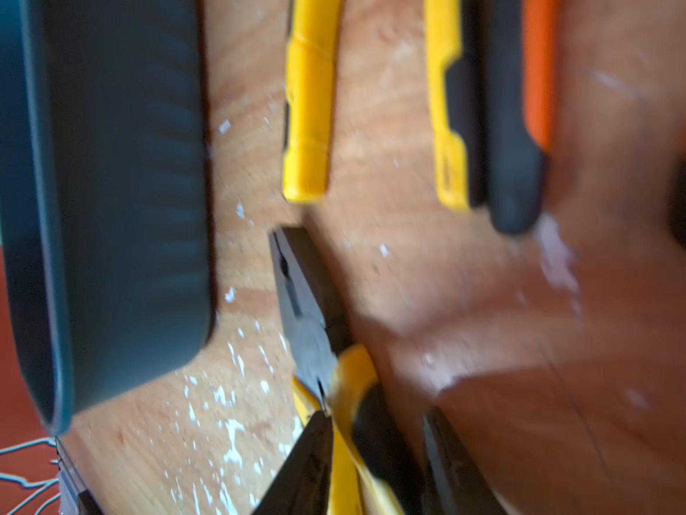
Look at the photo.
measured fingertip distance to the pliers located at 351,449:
0.4 inches
